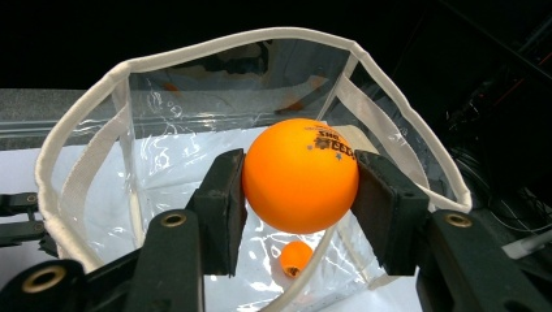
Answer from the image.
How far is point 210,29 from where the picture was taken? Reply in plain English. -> Point 210,29 sits about 98.7 cm away.
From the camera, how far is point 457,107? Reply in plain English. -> It's 161.1 cm away.
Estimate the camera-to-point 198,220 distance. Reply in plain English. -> 7.0 cm, roughly.
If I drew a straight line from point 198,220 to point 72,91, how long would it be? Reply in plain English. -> The distance is about 146.1 cm.
